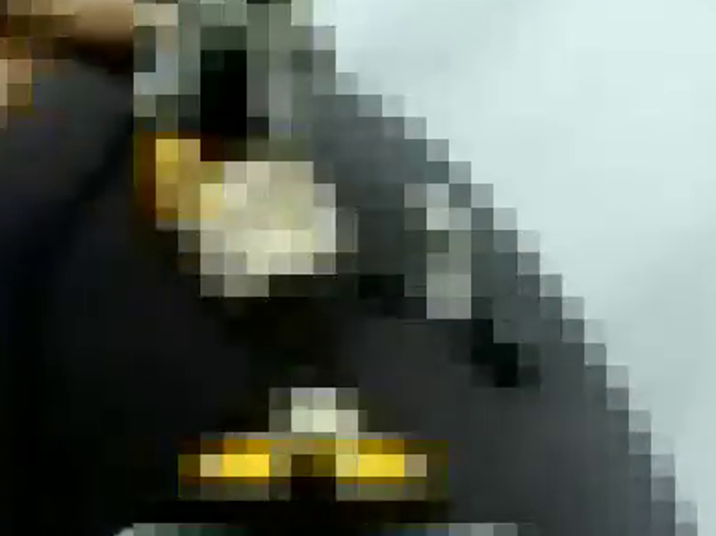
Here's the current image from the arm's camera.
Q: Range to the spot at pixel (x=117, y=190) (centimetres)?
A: The spot at pixel (x=117, y=190) sits 16.1 cm from the camera.
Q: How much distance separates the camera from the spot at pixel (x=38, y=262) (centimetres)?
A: Along the camera's viewing axis, the spot at pixel (x=38, y=262) is 10.9 cm out.
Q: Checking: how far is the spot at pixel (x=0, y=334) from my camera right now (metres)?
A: The distance from the camera to the spot at pixel (x=0, y=334) is 0.083 m.
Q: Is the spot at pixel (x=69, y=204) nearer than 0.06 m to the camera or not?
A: no
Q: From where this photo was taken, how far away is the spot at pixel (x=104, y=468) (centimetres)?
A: The spot at pixel (x=104, y=468) appears at a camera distance of 8.2 cm.
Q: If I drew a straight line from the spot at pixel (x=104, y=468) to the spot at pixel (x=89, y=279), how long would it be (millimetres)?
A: The 3D distance between the spot at pixel (x=104, y=468) and the spot at pixel (x=89, y=279) comes to 72 mm.
